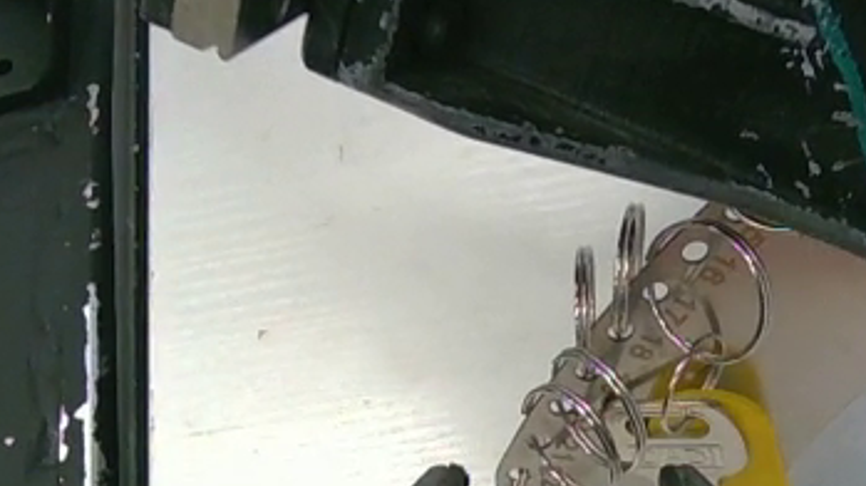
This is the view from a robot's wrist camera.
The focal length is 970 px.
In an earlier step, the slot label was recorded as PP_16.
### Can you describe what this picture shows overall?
Worn dark gripper parts frame a pale, shiny surface seen up close. At the lower right is a flat metal strip with numbers and holes, with several metal rings through it. A key with a yellow part hangs from one of the rings.

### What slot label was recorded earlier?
PP_16

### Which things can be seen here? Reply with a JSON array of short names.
["numbered metal strip", "metal rings", "key with yellow part", "pale surface", "dark gripper parts"]

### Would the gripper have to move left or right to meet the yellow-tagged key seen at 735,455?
right

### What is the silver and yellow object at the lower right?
It is a key with a silver head and a yellow part around it.

